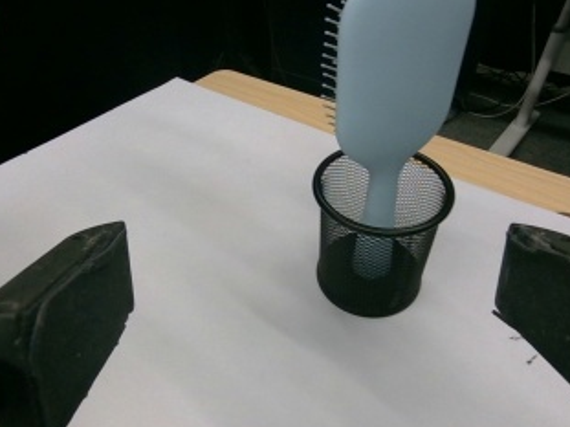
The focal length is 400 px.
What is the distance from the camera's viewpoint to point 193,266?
342 mm

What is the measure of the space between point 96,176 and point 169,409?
28.3 centimetres

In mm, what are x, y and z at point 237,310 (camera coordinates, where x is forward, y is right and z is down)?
(309, -37, 75)

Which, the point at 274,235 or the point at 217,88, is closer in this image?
the point at 274,235

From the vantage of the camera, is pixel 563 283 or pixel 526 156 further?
pixel 526 156

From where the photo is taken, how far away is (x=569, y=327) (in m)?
0.073

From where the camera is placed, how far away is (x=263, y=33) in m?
1.547

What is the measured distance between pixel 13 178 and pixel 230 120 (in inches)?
10.21

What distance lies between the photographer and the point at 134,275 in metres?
0.338

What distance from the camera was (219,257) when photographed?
0.349 meters

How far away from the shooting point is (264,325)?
0.299m

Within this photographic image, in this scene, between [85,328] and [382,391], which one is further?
[382,391]

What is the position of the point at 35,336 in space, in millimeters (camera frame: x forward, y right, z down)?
(56, -35, 17)

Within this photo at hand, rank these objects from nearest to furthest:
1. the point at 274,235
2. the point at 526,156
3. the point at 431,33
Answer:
the point at 431,33
the point at 274,235
the point at 526,156

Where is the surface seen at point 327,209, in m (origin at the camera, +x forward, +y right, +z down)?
(0.246, 0.026, -0.002)

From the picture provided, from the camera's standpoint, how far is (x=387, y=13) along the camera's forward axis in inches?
7.18

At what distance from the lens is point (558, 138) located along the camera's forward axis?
5.018ft

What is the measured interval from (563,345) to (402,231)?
0.159m

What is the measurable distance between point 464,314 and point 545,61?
142.5 cm

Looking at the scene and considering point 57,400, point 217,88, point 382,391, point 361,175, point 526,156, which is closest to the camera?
point 57,400

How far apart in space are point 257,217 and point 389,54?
8.67 inches

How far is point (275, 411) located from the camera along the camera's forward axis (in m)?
0.254

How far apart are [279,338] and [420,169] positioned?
0.515 feet
